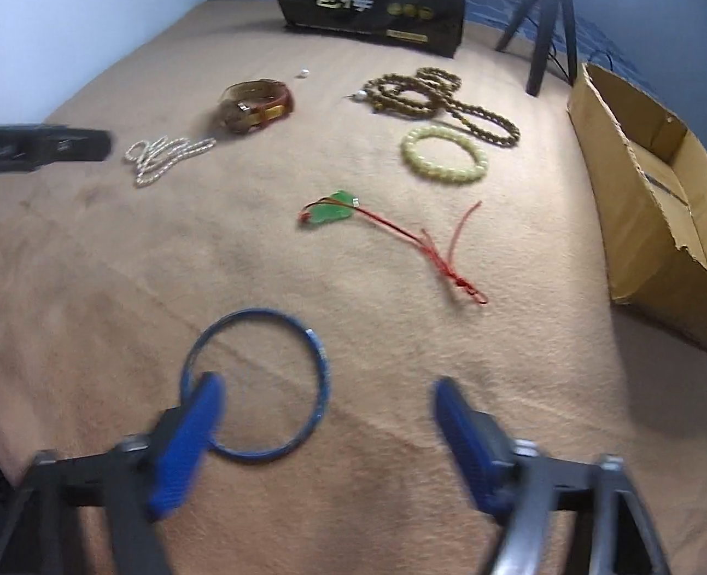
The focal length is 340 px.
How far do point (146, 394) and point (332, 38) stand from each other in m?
0.416

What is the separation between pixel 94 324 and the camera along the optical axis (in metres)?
0.152

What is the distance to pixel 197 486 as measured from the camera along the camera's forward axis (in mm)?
117

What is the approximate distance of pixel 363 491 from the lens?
0.392ft

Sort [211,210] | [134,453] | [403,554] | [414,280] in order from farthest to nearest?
1. [211,210]
2. [414,280]
3. [403,554]
4. [134,453]

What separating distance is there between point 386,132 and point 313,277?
0.426 ft

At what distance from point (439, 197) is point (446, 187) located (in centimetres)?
1.1

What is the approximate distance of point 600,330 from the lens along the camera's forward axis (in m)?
0.153

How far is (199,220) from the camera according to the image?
0.606ft

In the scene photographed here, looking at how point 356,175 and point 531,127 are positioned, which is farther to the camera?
point 531,127

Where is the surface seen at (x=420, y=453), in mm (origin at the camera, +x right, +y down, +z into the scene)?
(29, 69, 127)

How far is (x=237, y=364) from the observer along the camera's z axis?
145 mm

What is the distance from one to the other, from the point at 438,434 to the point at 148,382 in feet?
0.453

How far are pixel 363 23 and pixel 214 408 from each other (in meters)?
0.420

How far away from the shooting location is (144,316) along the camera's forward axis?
155 mm

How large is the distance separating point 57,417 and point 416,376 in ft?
0.646

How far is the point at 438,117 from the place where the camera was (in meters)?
0.240

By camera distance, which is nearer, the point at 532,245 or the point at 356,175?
the point at 532,245

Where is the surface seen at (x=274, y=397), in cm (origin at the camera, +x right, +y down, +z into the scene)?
(-3.4, 4.8, 13.8)

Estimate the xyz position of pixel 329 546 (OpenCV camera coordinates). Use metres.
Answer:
(-0.007, 0.105, 0.107)

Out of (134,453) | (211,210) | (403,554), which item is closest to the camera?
(134,453)

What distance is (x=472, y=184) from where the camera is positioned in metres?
0.200

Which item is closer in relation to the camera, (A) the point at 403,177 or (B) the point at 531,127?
(A) the point at 403,177
